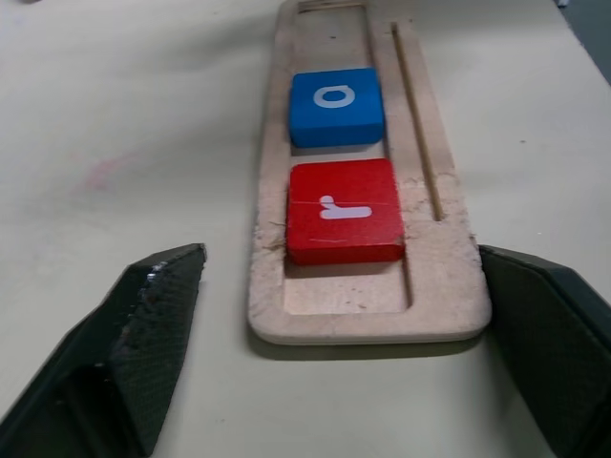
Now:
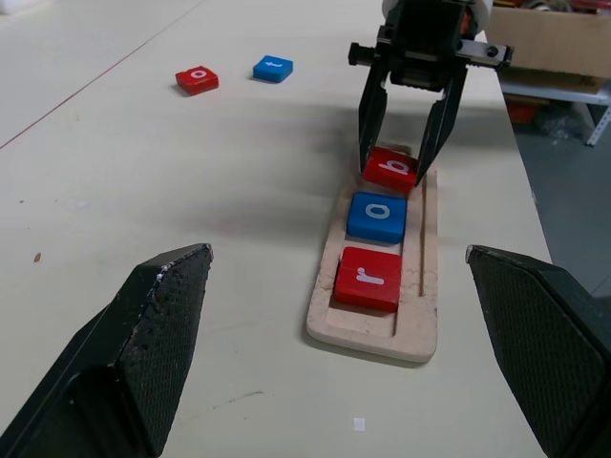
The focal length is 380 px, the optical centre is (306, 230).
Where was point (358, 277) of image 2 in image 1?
[324, 213]
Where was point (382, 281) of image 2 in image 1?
[368, 211]
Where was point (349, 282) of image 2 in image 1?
[312, 227]
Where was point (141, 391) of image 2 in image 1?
on the gripper
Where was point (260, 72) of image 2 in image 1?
out of view
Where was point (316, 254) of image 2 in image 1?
[251, 190]
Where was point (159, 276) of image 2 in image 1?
on the gripper
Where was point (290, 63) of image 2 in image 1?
out of view
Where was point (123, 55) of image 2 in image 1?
out of view
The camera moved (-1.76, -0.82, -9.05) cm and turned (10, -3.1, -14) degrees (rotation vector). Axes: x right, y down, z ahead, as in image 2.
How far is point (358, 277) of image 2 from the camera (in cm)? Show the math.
In image 1: (324, 213)
Lens distortion: small
Corrected for the turn = (324, 213) rotated by (-10, 3.1, 14) degrees = (340, 287)
Disparity in x = 340 - 358 = -18 px
Pixels from centre = 340 - 306 = 34 px
Depth = (focal length * move right - pixels from centre * move ahead) / disparity = (380 * (-1.76) - 34 * (-9.05)) / (-18) = (-668.8 - (-307.7)) / (-18) = -361.1 / (-18) = 20.1 cm
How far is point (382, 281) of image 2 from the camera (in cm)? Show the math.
In image 1: (368, 211)
Lens distortion: small
Corrected for the turn = (368, 211) rotated by (-10, 3.1, 14) degrees = (385, 296)
Disparity in y = 296 - 281 = 15 px
Pixels from centre = 296 - 230 = 66 px
Depth = (focal length * move down - pixels from centre * move ahead) / disparity = (380 * (-0.82) - 66 * (-9.05)) / 15 = (-311.6 - (-597.3)) / 15 = 285.7 / 15 = 19.0 cm
